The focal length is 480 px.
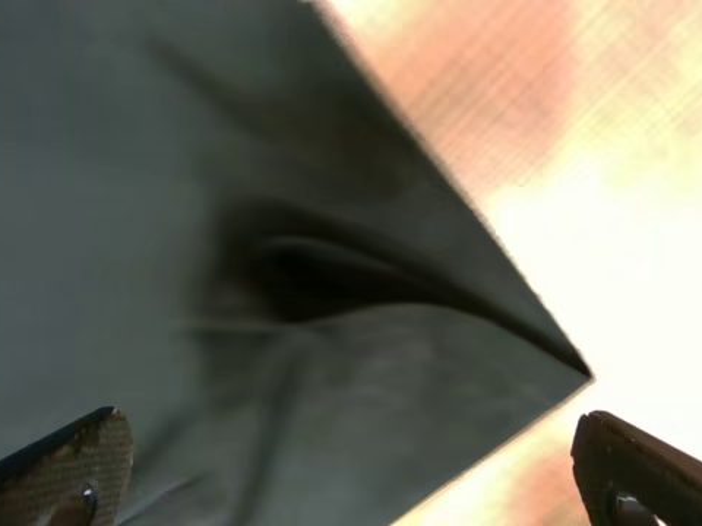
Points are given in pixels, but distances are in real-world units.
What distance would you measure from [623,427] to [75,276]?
0.18 m

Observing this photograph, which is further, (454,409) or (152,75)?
(454,409)

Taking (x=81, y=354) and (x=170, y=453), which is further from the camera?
(x=170, y=453)

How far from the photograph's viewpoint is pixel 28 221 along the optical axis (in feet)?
0.54

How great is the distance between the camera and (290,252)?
0.561 ft

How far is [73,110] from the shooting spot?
0.15m

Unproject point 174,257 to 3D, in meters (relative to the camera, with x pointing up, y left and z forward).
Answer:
(0.002, 0.064, 0.171)

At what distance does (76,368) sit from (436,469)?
16.1cm

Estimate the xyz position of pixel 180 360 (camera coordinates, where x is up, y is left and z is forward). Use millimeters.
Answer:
(-39, 68, 189)

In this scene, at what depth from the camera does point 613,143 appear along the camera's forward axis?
157mm

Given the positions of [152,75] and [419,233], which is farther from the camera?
[419,233]

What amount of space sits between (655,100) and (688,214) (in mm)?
44

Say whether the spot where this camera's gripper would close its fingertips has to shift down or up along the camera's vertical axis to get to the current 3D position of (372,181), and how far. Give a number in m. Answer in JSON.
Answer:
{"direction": "up", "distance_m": 0.062}

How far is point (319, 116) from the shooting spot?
0.498 feet

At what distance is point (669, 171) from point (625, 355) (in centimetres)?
7.6

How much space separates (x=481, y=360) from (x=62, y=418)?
0.584 feet

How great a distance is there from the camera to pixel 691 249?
17.3 cm

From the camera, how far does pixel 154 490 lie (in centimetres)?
21.9

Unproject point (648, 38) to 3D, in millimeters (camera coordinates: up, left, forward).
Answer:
(69, -91, 144)

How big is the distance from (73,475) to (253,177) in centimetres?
10.5

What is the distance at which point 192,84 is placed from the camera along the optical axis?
0.482 ft

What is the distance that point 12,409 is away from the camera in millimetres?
198

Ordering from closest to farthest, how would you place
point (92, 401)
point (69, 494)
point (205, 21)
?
point (69, 494) → point (205, 21) → point (92, 401)

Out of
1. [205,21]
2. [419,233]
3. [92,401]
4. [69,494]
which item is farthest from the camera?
[92,401]

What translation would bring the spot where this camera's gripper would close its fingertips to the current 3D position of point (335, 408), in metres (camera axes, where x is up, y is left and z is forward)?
(-0.027, 0.006, 0.106)

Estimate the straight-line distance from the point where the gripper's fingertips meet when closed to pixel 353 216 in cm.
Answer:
8.7

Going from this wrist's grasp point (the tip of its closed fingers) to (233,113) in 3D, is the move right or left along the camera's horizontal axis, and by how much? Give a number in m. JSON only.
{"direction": "left", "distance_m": 0.037}
